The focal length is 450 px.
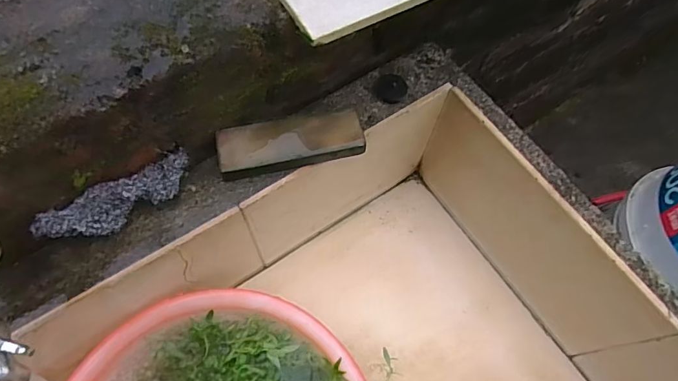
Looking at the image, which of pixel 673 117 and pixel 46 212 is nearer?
pixel 46 212

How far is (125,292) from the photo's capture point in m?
0.476

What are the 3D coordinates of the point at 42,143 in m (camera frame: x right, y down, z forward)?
(-0.233, -0.037, 0.354)

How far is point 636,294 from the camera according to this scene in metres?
0.441

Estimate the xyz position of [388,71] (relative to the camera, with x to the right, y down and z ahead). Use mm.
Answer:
(57, -139, 530)

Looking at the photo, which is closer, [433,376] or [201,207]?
[201,207]

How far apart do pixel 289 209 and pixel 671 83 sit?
149.7 cm

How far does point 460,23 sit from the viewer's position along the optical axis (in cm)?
58.6

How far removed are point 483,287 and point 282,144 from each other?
355mm

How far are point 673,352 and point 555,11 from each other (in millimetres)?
556

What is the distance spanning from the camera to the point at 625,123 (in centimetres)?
145.6

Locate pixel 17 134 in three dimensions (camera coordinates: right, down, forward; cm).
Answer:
(-24.6, -4.3, 34.5)

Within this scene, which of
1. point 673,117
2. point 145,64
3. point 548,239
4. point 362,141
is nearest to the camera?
point 145,64

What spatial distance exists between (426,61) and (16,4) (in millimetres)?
408

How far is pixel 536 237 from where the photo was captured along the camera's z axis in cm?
54.0

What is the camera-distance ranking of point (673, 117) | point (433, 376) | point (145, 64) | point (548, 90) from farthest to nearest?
point (673, 117)
point (548, 90)
point (433, 376)
point (145, 64)

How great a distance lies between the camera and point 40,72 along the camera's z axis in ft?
1.196

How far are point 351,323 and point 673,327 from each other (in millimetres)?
350

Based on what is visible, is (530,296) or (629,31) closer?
(530,296)

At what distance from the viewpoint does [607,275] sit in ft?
1.526

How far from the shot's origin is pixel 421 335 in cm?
60.7

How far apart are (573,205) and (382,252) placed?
264mm

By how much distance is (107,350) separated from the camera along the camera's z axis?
464 millimetres
